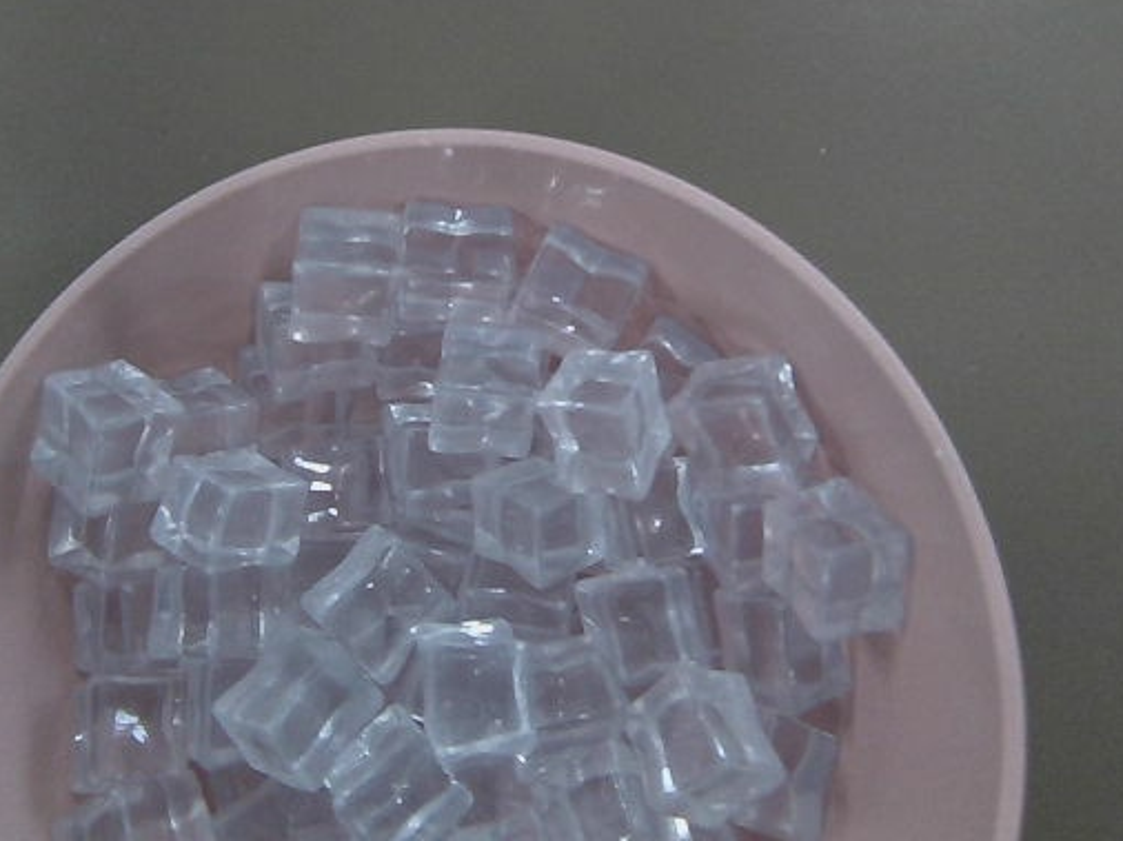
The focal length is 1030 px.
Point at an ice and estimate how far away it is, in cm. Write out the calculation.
Location: (604, 413)
Opposite edges: (586, 348), (622, 495)
Apparent span = sqrt((622 - 586)**2 + (495 - 348)**2) = 151 px
Real span ~ 3.3 cm
Distance from the camera = focal length * real span / apparent span = 1030 * 3.3 / 151 = 22.5 cm
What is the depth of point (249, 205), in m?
0.223
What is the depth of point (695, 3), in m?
0.306
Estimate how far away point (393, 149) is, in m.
0.223
